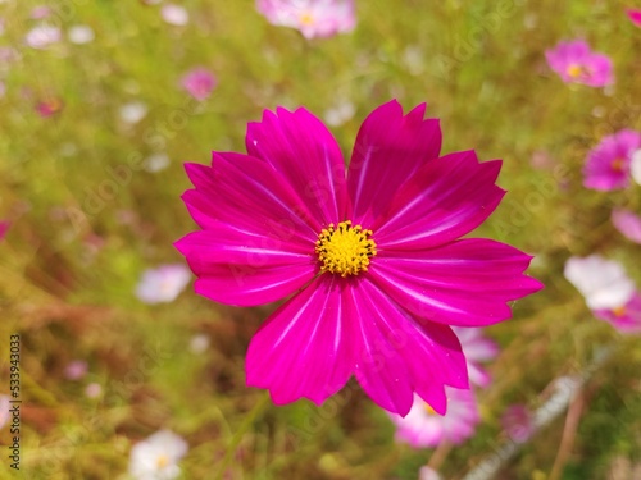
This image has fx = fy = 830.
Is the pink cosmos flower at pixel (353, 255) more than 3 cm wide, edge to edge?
yes
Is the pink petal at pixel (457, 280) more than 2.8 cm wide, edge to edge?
no
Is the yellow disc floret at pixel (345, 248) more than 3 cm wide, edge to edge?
no
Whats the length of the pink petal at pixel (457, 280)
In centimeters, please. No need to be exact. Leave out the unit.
3
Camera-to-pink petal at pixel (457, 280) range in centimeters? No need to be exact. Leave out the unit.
17
